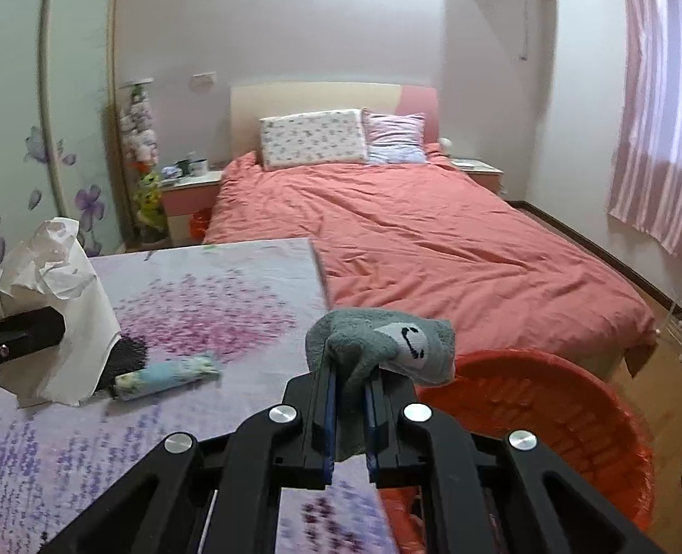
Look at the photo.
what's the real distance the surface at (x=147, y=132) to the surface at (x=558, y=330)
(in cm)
235.1 cm.
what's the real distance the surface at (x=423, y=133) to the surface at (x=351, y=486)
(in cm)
239.9 cm.
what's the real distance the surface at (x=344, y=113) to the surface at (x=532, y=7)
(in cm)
209.1 cm.
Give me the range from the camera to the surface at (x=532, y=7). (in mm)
1891 mm.
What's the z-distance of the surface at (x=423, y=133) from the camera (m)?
2.222 m.
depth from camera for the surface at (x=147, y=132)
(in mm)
1792 mm.
